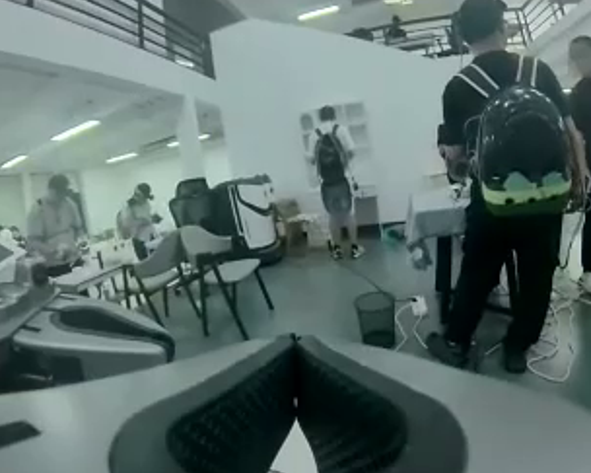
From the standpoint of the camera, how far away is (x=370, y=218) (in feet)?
15.798

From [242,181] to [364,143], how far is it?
6.806ft

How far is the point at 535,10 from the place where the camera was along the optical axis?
4194 mm

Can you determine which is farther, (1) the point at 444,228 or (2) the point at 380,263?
(2) the point at 380,263

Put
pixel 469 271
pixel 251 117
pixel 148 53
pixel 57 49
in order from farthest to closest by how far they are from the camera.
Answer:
pixel 251 117 > pixel 148 53 > pixel 57 49 > pixel 469 271

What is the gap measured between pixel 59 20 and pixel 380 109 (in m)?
4.686

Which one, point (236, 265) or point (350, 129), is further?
point (350, 129)

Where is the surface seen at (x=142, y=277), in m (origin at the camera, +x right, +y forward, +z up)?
(-1.349, 2.464, -0.393)

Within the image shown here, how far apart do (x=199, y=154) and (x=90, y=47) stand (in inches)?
95.56

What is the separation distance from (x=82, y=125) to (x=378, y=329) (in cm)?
586.2

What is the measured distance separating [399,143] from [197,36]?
4.509 m

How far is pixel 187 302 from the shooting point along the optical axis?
141.67 inches

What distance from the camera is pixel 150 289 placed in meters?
2.579

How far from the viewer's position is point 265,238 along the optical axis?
175.22 inches

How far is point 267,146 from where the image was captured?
5.027m

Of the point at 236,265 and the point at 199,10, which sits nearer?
the point at 236,265

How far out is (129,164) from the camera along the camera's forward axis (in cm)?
715.1

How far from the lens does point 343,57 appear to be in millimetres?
4273

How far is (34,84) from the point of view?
9.365ft

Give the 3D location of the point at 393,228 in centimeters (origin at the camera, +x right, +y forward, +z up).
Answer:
(154.0, 450.8, 9.9)

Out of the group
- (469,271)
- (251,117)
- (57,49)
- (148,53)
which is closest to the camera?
(469,271)

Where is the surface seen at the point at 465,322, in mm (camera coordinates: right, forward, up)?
(969, 1566, -515)

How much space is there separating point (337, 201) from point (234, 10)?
661.8 cm
